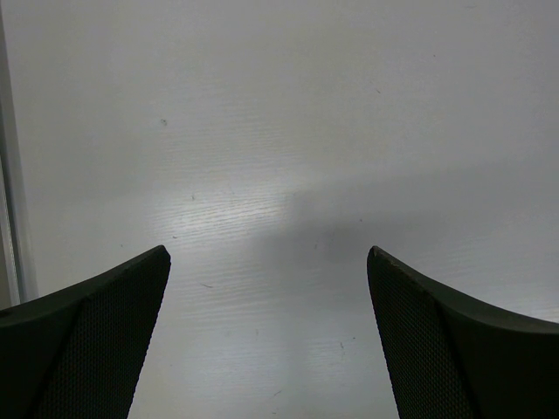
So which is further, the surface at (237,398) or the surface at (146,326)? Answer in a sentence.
Comparing how far the surface at (237,398) and the surface at (146,326) are from the camera, the farther is the surface at (237,398).

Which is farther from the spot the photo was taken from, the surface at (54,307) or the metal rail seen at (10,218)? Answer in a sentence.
Depth comparison of the surface at (54,307) and the metal rail seen at (10,218): the farther is the metal rail seen at (10,218).

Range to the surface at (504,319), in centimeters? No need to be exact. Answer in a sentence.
Measured from the camera, the surface at (504,319) is 7 centimetres away.

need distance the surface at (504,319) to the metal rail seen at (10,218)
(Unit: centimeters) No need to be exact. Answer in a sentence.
The Euclidean distance from the surface at (504,319) to the metal rail seen at (10,218) measures 44 centimetres.

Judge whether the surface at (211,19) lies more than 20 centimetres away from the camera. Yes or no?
yes

